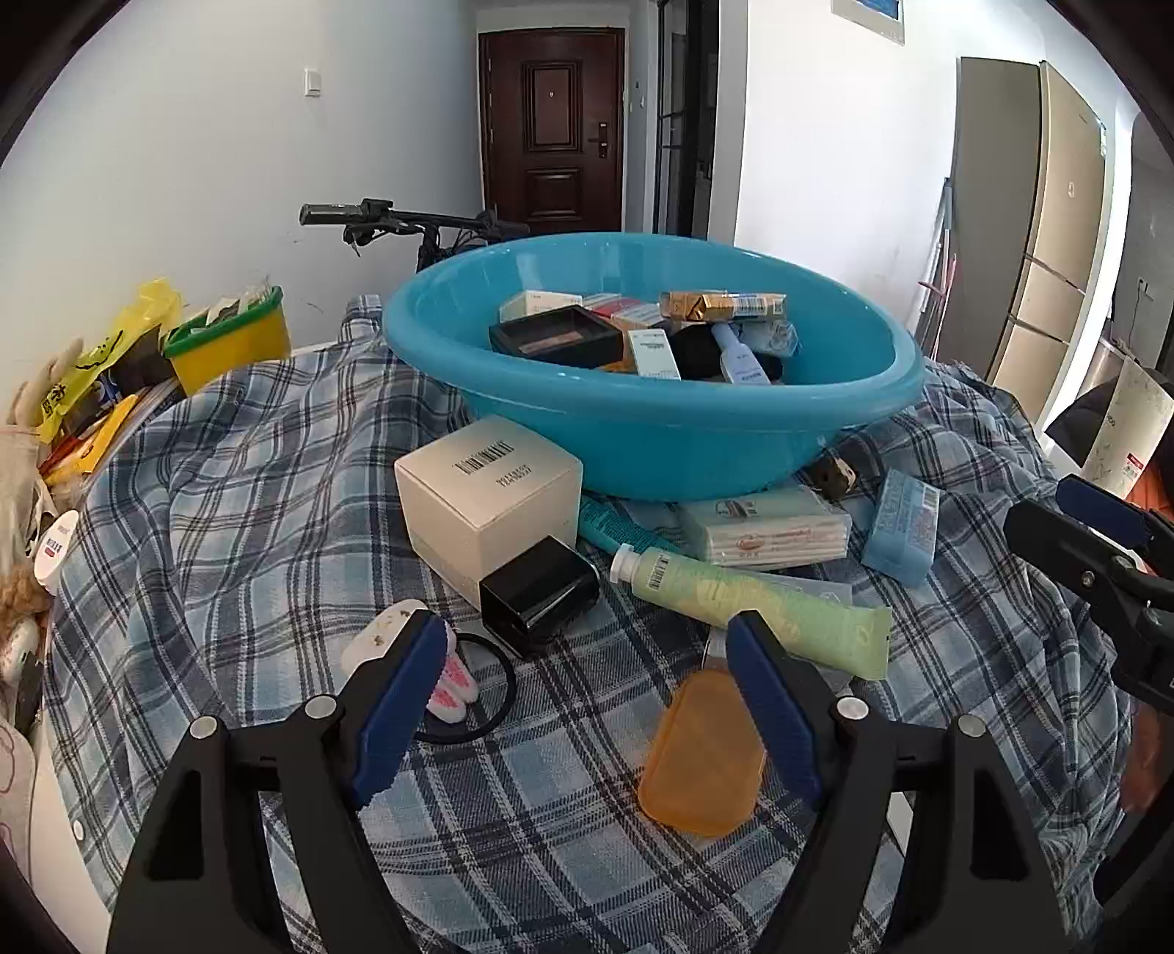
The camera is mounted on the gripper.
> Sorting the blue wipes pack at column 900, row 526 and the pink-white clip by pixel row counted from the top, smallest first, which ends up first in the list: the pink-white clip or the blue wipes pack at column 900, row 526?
the blue wipes pack
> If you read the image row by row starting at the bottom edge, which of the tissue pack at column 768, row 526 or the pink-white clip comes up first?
the pink-white clip
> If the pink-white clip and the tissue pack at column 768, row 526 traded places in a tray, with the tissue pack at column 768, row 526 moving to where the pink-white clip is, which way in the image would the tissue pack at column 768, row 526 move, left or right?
left
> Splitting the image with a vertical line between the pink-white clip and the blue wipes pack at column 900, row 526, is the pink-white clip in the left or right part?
left
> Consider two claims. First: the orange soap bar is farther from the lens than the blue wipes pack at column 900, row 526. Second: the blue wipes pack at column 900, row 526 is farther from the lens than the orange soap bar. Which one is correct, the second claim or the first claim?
the second claim
